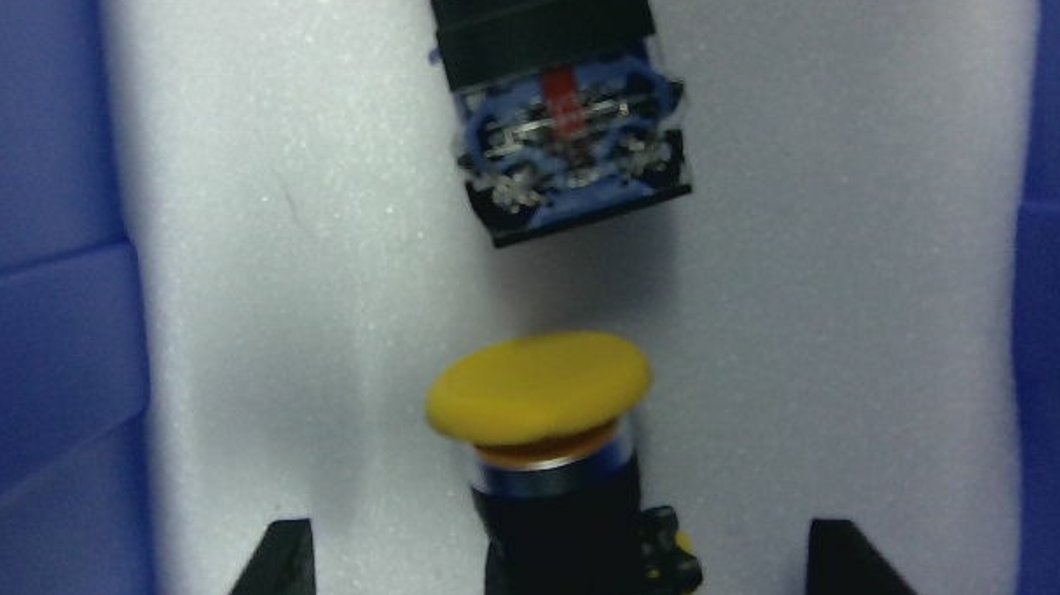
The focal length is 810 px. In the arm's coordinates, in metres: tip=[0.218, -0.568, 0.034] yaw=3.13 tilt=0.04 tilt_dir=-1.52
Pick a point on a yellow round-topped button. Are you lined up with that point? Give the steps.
Yellow round-topped button: at (533, 389)
Spot straight below the gripper: (568, 536)
Error right in the image ~ -0.006 m
Error up in the image ~ 0.035 m
Image right, in the arm's axes = (cos(yaw), sin(yaw)) = (cos(3.13), sin(3.13)) = (-1.000, 0.012)
Image up, in the arm's axes = (-sin(yaw), cos(yaw)) = (-0.012, -1.000)
Move = error right * image right + error up * image up = -0.006 * (-1.000, 0.012) + 0.035 * (-0.012, -1.000) = (0.006, -0.035) m
Goal = tip + move = (0.218, -0.568) + (0.006, -0.035) = (0.224, -0.603) m
Distance to move = sqrt(0.006**2 + (-0.035)**2) = 0.036 m
Lined up (within 0.02 m)? 0.036 >= 0.02, so no
